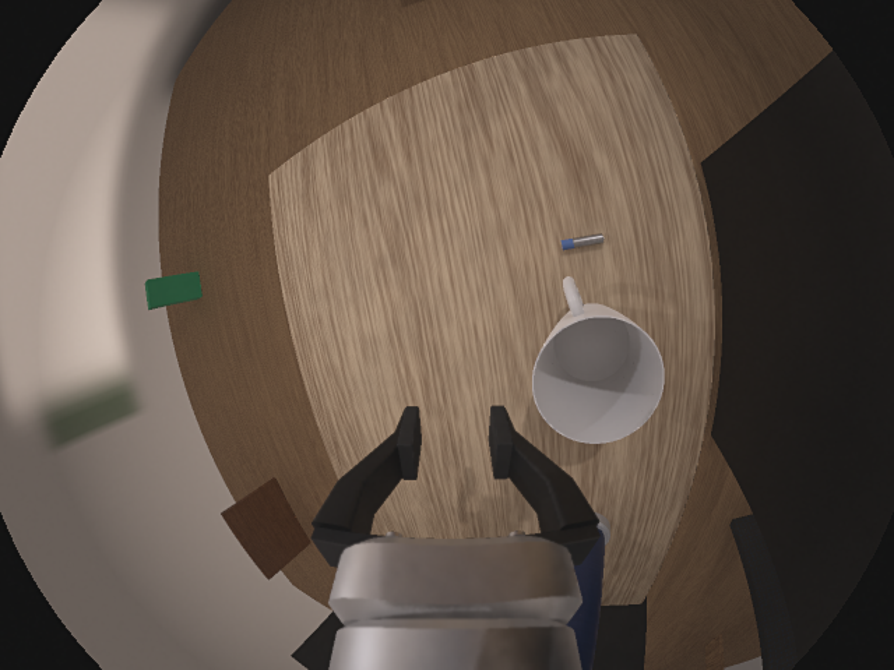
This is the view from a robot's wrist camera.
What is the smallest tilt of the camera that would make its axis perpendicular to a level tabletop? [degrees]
about 28 degrees

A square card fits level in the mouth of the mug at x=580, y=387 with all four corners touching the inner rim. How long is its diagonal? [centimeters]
about 9.7 centimeters

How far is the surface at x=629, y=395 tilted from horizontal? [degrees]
about 86 degrees

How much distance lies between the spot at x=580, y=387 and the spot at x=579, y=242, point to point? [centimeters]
about 14.8 centimeters

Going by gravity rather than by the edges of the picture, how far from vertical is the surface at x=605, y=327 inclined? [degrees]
about 90 degrees

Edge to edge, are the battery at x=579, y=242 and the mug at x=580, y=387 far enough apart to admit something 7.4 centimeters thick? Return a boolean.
false

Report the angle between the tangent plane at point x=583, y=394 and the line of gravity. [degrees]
about 4 degrees

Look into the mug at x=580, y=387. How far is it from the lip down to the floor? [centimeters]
about 11.1 centimeters

